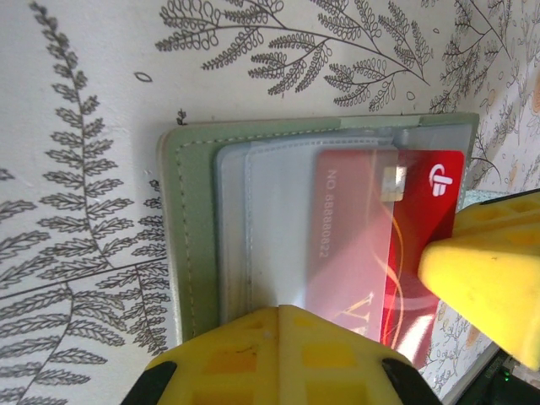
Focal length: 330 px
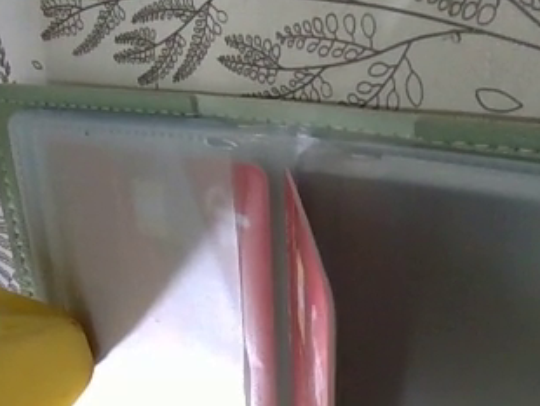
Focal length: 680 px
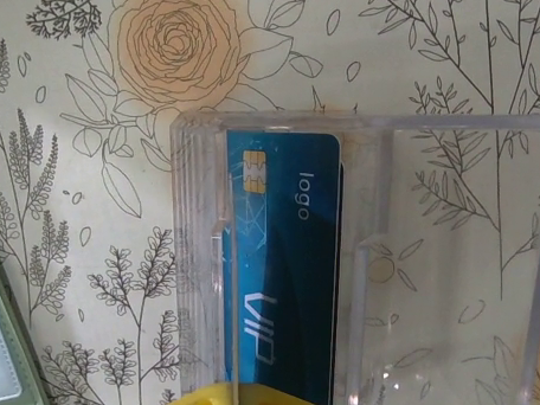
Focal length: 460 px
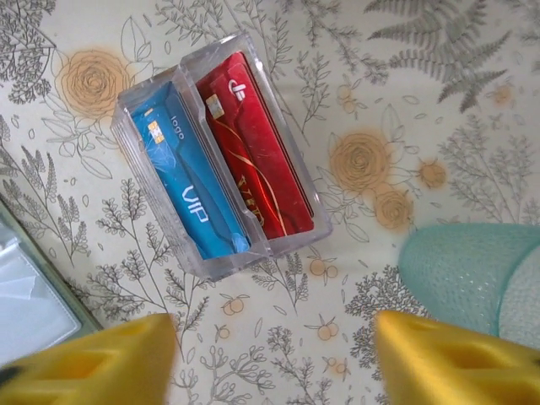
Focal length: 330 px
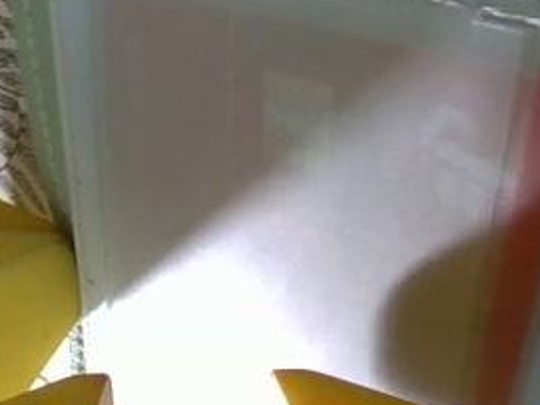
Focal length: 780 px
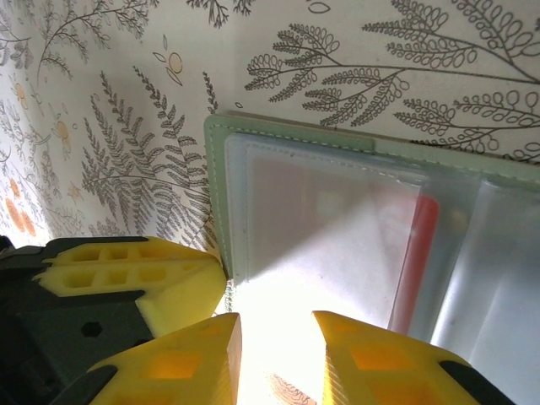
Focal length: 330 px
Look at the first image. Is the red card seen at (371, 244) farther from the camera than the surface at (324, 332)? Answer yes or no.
yes

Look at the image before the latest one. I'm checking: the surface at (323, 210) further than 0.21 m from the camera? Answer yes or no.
no

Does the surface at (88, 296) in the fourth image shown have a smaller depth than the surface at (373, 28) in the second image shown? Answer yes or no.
no

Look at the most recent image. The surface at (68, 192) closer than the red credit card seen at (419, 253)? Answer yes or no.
no

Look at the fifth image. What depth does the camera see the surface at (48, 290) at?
around 0.123 m

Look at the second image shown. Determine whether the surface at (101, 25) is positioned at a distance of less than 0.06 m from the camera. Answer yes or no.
no

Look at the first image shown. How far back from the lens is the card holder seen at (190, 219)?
around 0.074 m

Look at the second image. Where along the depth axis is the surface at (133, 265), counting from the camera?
around 0.143 m

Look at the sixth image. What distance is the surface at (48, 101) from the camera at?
around 0.203 m

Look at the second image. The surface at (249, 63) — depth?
around 0.118 m

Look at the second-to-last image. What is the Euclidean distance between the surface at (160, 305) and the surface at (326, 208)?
around 0.036 m

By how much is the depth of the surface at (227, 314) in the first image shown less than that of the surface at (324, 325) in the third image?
0.026 m

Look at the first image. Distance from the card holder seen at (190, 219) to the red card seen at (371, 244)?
around 0.067 m

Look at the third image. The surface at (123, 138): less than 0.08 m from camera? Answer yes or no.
no

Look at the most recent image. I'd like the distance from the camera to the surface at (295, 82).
around 0.095 m

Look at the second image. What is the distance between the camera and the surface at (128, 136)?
around 0.135 m

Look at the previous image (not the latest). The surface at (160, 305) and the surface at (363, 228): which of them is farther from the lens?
the surface at (160, 305)

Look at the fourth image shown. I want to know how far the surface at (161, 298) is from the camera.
around 0.209 m

